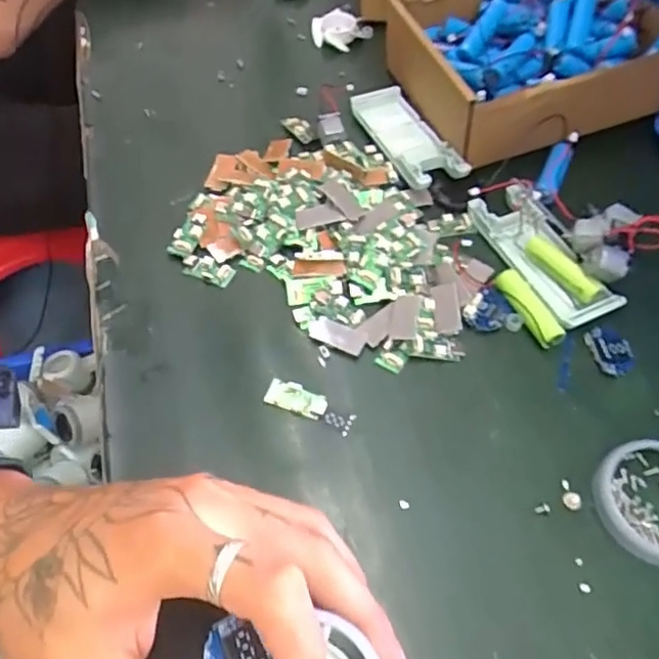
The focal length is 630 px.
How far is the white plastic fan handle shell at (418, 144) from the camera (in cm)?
43.5
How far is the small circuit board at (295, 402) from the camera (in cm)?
33.2
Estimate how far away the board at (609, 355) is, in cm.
34.6
